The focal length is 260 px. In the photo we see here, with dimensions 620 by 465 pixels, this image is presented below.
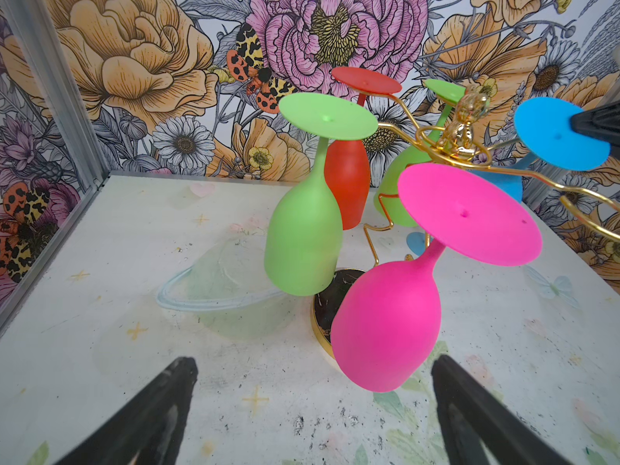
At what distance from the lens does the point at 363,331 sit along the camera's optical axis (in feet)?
0.662

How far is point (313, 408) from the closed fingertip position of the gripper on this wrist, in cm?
29.0

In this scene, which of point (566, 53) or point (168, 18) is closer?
point (168, 18)

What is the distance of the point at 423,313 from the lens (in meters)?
0.182

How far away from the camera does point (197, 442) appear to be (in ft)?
0.980

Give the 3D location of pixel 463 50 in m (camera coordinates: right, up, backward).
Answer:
(0.318, 0.353, -0.525)

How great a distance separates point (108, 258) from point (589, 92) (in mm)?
1092

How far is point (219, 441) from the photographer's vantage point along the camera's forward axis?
302 millimetres

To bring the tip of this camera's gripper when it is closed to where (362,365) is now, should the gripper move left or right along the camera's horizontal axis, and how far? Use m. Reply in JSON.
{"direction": "right", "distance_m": 0.042}

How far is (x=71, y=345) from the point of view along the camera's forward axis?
1.120 feet

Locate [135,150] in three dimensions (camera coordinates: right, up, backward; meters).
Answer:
(-0.389, 0.170, -0.584)

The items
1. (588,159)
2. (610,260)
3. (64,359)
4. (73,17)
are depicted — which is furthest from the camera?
(610,260)

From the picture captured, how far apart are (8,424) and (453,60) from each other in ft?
2.786

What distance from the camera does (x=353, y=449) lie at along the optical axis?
0.316 m

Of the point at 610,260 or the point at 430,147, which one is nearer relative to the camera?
the point at 430,147

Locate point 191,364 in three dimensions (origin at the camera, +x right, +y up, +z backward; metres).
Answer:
(-0.041, -0.043, -0.093)

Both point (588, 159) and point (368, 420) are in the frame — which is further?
point (368, 420)

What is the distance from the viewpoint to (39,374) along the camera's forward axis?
12.44 inches

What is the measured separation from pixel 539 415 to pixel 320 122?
1.601 ft

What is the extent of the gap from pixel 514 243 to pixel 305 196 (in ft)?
0.496

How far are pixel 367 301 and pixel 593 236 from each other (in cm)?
85.7

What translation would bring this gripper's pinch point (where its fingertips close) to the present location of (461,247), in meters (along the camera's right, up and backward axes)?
(0.068, 0.042, -0.022)

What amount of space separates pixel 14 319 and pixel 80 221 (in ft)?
0.584

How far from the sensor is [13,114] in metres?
0.400

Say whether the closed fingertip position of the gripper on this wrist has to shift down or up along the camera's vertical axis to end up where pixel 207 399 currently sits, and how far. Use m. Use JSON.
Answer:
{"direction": "down", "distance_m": 0.141}

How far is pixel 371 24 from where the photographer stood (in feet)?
1.567

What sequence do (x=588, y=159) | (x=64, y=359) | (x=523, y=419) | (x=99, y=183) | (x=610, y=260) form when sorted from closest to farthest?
(x=588, y=159) → (x=64, y=359) → (x=523, y=419) → (x=99, y=183) → (x=610, y=260)
